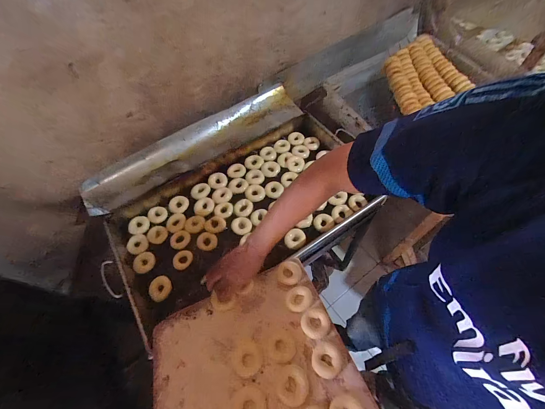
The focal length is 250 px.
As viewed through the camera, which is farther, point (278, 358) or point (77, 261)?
point (77, 261)

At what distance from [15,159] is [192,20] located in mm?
607

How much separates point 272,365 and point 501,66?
1.77 metres

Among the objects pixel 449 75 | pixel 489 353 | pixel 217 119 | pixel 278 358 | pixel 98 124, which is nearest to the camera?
pixel 489 353

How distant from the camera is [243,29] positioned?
0.82 m

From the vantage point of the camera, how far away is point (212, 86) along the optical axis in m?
0.89

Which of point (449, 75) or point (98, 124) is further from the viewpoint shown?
point (449, 75)

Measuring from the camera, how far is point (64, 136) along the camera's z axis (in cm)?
68.8

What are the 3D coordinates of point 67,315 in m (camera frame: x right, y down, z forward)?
(-0.584, 0.316, 0.715)

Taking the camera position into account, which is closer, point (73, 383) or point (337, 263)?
point (73, 383)

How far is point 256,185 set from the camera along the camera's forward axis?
3.104ft

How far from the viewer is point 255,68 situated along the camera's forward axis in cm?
94.6

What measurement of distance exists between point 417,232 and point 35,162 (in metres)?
1.45

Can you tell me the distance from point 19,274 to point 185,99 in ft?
2.79

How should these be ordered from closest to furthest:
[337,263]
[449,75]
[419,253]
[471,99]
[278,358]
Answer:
[471,99] < [278,358] < [449,75] < [419,253] < [337,263]

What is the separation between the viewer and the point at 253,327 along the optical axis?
592mm

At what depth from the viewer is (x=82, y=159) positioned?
76.1 centimetres

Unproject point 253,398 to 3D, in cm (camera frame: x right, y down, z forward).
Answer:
(-3.8, 38.6, 49.8)

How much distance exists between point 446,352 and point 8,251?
3.997 ft

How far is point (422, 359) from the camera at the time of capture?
408 millimetres

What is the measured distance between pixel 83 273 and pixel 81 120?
0.67m

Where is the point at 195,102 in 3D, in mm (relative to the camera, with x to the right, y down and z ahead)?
(-274, -363, 894)

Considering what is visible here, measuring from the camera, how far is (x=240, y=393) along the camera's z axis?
509 mm
